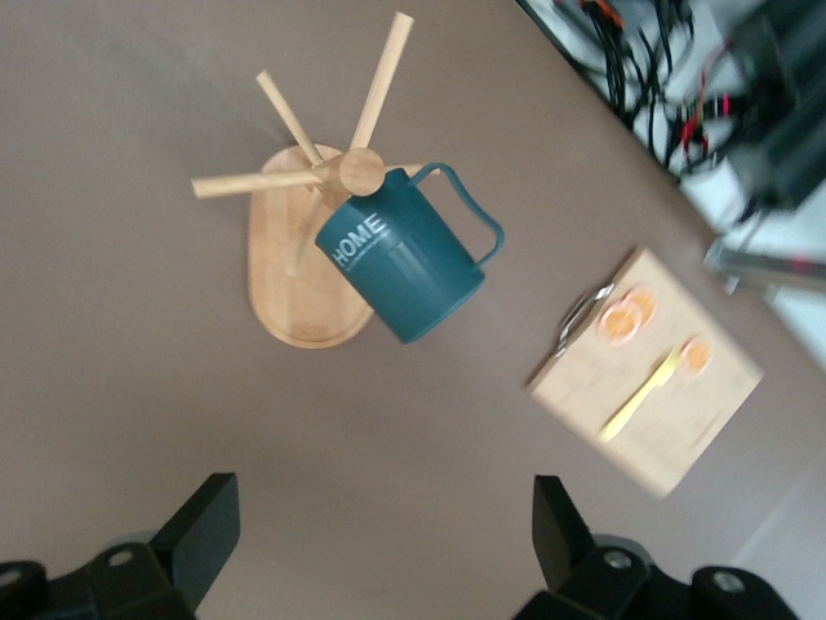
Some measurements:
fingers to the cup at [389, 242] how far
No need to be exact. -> About 19 centimetres from the cup at [389, 242].
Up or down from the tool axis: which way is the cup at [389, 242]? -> You'd move up.
